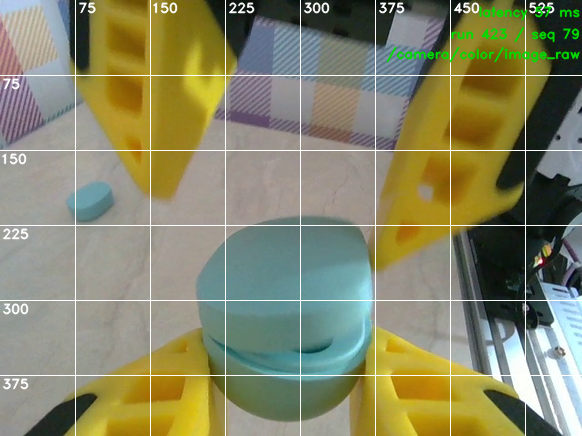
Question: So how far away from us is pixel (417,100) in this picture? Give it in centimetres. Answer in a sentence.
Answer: It's about 8.2cm away.

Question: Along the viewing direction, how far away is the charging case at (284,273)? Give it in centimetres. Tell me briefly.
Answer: Somewhere near 7.5cm.

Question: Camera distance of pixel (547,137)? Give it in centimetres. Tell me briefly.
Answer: About 7.3cm.

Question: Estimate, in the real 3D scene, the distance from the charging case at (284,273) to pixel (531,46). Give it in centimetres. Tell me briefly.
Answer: roughly 6.6cm

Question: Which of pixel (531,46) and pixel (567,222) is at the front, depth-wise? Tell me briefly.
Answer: pixel (531,46)

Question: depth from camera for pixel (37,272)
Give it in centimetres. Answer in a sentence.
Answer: It's 39.3cm away.

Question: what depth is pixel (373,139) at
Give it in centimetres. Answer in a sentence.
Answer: It's about 74.1cm away.

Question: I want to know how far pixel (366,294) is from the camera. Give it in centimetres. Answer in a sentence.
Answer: It's roughly 7.3cm from the lens.

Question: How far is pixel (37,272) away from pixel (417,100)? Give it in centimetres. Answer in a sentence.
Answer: That's roughly 44.6cm.

